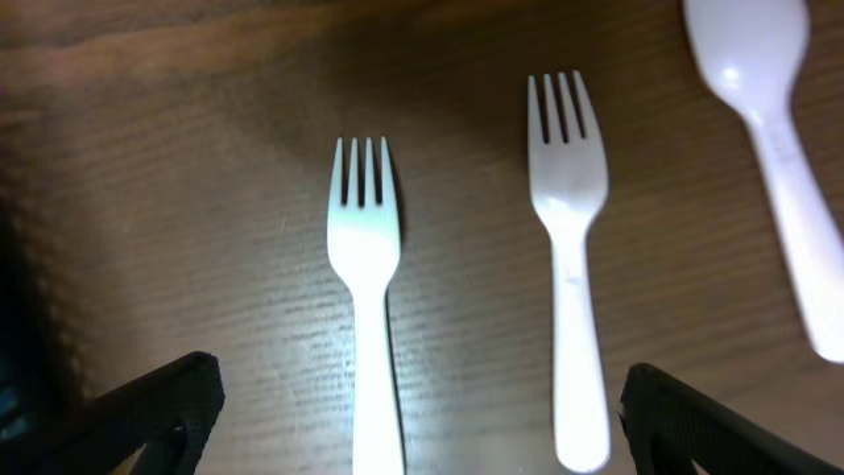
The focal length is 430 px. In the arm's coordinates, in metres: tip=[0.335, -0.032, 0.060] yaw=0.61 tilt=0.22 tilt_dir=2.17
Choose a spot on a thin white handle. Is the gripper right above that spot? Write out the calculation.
Thin white handle: at (810, 236)
Where the gripper would land: (418, 287)
Error right in the picture ≈ 0.143 m
Error up in the picture ≈ 0.021 m
Picture right, in the arm's axes = (cos(yaw), sin(yaw)) = (cos(0.61), sin(0.61)) = (0.820, 0.573)
Picture up, in the arm's axes = (-sin(yaw), cos(yaw)) = (-0.573, 0.820)
Move = error right * picture right + error up * picture up = 0.143 * (0.820, 0.573) + 0.021 * (-0.573, 0.820) = (0.105, 0.099) m
Goal = tip + move = (0.335, -0.032) + (0.105, 0.099) = (0.440, 0.067) m
Distance to move = sqrt(0.105^2 + 0.099^2) = 0.144 m
Lined up (within 0.02 m)? 0.144 >= 0.02, so no
